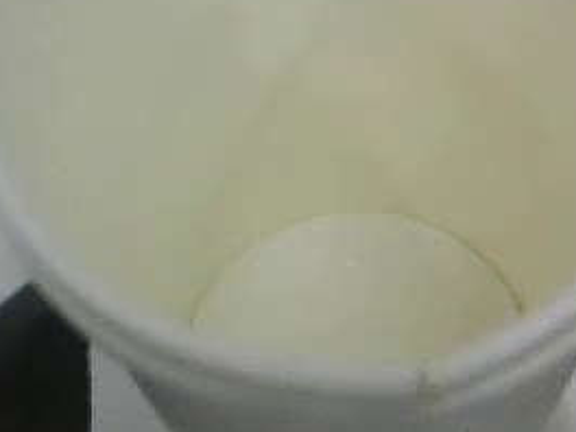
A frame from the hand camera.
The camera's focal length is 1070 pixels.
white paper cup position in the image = (345, 243)
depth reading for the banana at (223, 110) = Not in view
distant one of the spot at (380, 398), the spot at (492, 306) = The spot at (492, 306)
